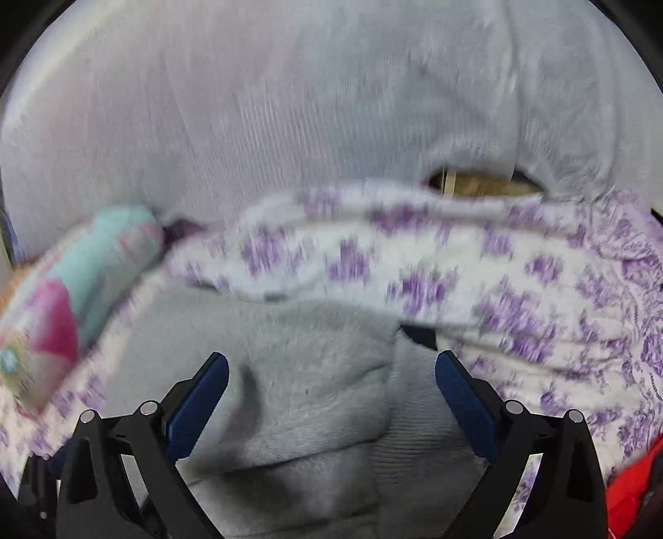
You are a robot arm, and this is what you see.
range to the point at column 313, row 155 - 29 cm.
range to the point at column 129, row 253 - 33 cm.
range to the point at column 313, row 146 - 29 cm.
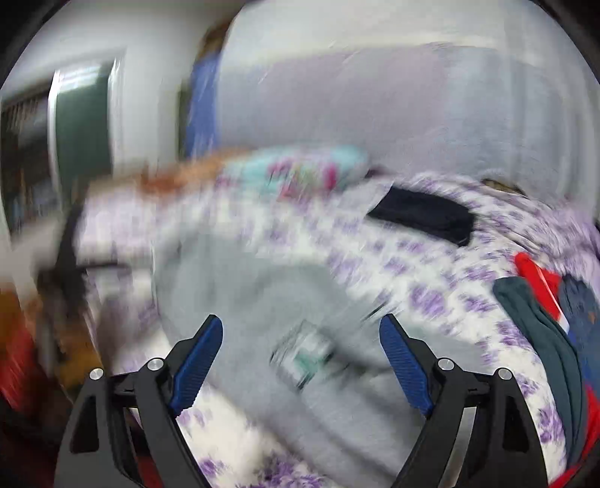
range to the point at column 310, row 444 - 14 cm.
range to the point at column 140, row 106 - 119 cm.
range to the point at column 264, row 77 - 92 cm.
